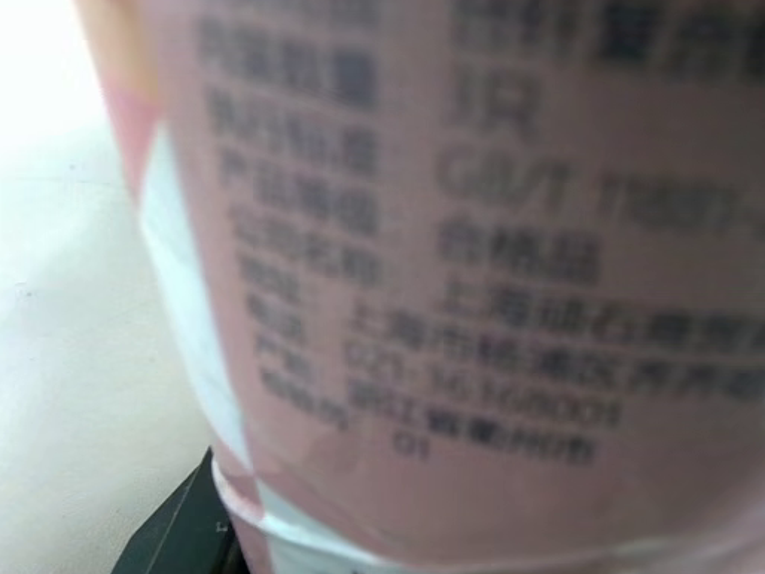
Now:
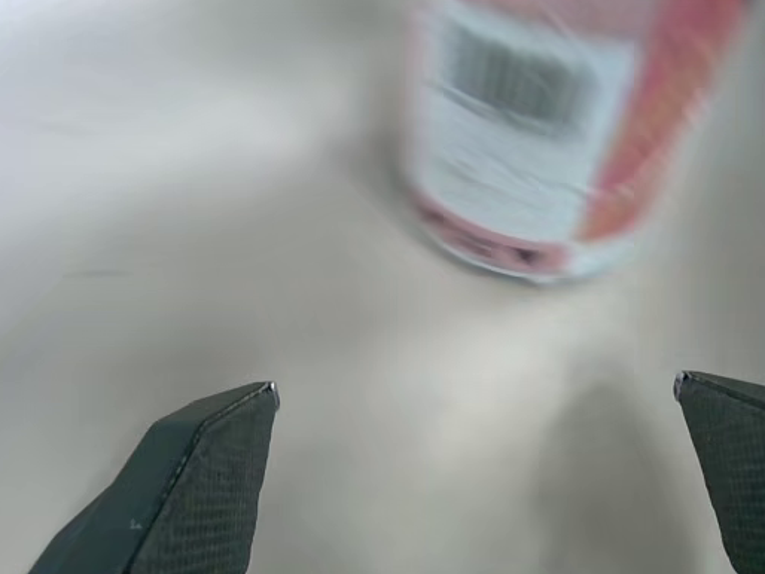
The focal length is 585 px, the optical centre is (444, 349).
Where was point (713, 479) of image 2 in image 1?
on the gripper
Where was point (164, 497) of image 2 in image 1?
on the gripper
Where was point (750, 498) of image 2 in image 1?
on the gripper
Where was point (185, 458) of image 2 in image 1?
on the gripper
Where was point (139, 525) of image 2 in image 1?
on the gripper
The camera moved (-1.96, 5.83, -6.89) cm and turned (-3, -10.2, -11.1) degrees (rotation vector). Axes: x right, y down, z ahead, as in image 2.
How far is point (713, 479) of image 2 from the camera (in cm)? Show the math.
Match in image 1: it moves with the camera, so can't triangulate
Depth: about 9.0 cm
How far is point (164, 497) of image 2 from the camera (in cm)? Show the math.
Match in image 1: it moves with the camera, so can't triangulate
Depth: about 6.3 cm
